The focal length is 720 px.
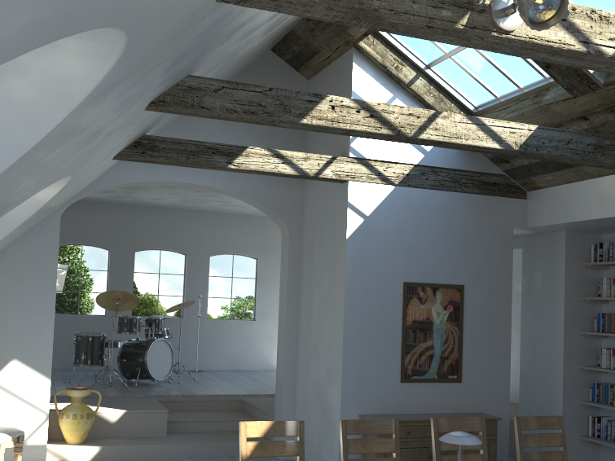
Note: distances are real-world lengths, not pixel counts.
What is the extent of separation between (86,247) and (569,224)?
27.4ft

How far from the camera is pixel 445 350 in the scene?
7.70m

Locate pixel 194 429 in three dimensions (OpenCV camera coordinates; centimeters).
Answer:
(-141, 249, 890)

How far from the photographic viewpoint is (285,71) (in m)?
8.67

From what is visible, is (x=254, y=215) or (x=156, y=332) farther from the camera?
(x=254, y=215)

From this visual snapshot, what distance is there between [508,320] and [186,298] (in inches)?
268

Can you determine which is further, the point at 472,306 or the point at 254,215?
the point at 254,215

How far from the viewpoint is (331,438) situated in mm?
7375

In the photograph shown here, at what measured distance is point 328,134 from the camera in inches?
317

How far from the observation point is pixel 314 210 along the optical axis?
8.26 metres

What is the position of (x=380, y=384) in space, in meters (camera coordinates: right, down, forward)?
(0.75, 1.59, 7.40)

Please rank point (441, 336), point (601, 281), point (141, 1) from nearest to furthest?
point (141, 1)
point (441, 336)
point (601, 281)

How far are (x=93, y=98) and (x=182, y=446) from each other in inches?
230

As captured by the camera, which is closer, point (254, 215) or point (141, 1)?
point (141, 1)

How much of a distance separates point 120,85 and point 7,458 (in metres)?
5.38

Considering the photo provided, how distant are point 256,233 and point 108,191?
10.9 ft

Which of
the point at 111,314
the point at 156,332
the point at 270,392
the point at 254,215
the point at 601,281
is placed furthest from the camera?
the point at 254,215

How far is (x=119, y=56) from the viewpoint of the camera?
2761mm

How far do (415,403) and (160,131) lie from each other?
403cm

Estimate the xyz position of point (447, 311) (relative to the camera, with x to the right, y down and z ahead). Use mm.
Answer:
(1498, 869, 7750)

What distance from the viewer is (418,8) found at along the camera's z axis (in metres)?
3.26

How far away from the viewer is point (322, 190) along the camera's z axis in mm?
8080

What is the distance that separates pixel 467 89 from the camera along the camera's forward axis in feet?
25.2
